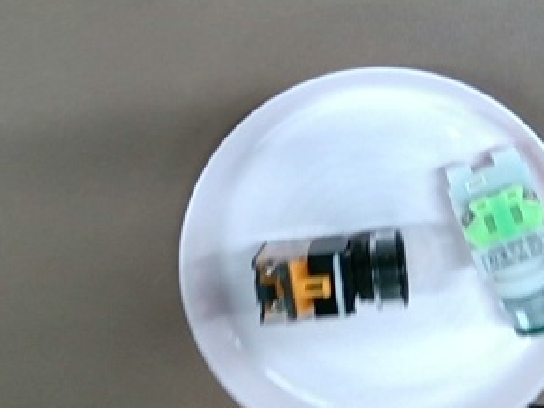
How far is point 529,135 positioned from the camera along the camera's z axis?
0.306 metres

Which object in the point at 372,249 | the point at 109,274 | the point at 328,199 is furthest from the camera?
the point at 109,274

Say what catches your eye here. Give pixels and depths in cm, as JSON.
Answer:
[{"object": "pale pink plate", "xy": [378, 403], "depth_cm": 35.4}, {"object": "orange switch", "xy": [326, 279], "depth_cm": 31.3}]

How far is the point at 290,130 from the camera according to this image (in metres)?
0.332

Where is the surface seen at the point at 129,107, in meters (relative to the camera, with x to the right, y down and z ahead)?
(-0.066, -0.046, 0.348)

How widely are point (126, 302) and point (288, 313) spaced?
92 millimetres

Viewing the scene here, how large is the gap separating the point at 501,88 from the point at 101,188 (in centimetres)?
19.5

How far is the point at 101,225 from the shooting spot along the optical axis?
363 millimetres

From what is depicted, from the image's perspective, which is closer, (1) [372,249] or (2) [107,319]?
(1) [372,249]

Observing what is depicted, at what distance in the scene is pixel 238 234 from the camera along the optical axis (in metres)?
0.346

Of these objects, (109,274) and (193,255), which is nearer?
(193,255)

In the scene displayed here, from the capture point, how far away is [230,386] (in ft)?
1.152

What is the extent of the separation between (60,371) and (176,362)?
60 mm

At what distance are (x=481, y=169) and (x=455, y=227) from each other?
1.36 inches

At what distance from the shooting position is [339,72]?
315 mm

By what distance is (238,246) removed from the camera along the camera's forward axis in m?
0.347

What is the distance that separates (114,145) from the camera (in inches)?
13.91

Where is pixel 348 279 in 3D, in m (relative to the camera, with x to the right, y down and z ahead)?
(0.034, 0.032, 0.313)
